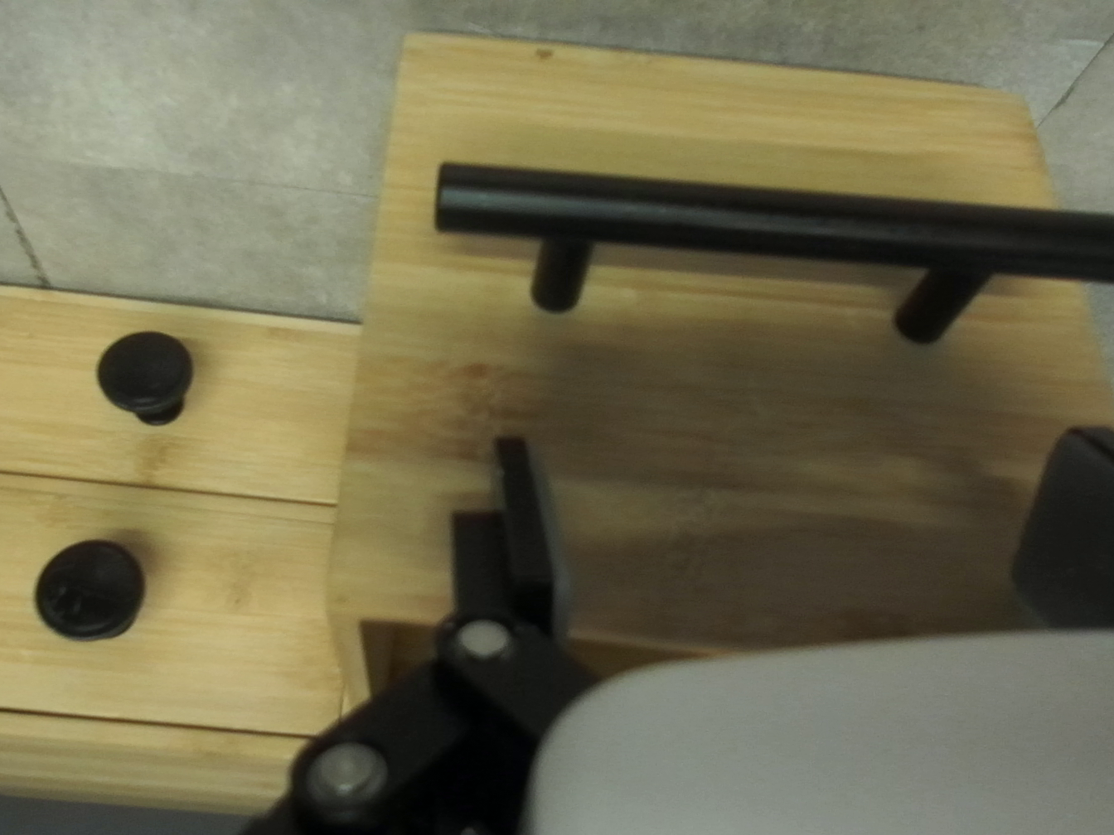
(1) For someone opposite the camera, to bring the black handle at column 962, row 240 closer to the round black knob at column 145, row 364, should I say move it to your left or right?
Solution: right
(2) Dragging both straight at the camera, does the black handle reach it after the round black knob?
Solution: no
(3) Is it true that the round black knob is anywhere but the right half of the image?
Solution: yes
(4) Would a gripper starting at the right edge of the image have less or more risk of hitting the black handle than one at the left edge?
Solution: more
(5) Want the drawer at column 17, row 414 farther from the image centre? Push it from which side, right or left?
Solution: right
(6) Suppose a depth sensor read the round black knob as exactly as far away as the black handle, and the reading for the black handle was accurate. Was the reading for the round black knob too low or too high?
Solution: too low
